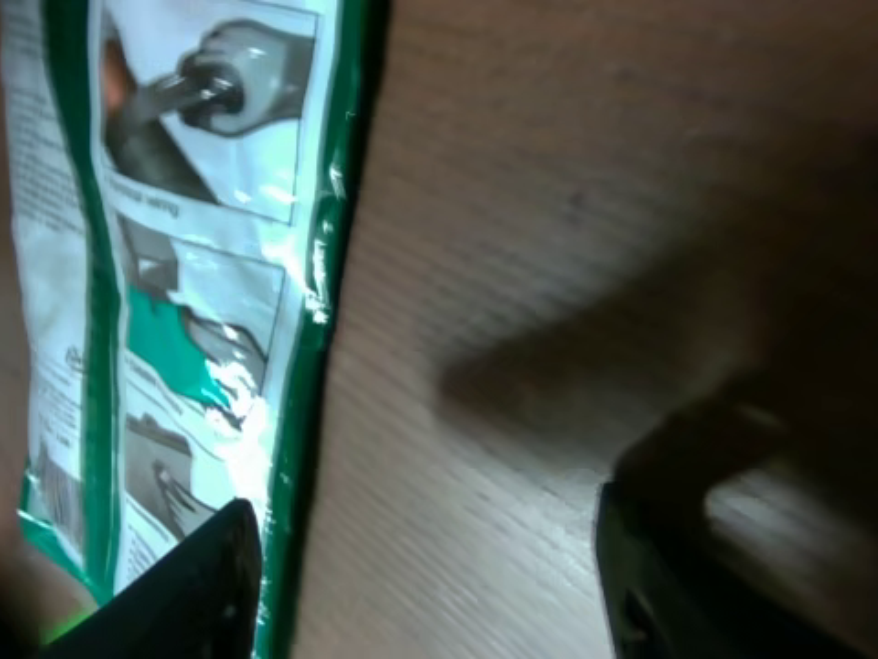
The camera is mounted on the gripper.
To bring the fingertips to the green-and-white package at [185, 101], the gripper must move 4.4 cm to the left, 6.3 cm up and 5.0 cm forward.
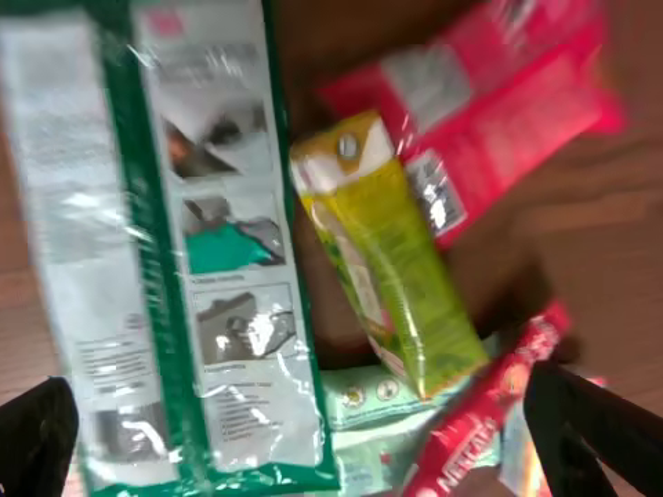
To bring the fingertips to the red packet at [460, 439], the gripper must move 9.4 cm to the right, 12.7 cm down and 10.7 cm forward.
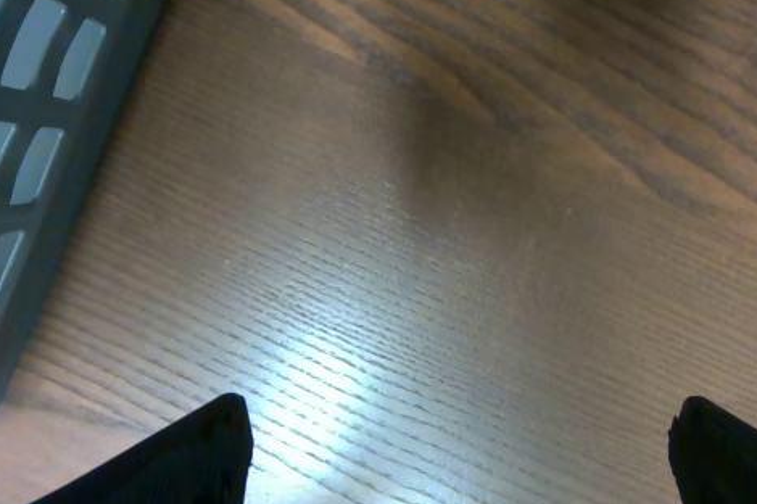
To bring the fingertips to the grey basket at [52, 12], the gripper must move 11.0 cm to the left, 6.6 cm up and 8.3 cm forward.
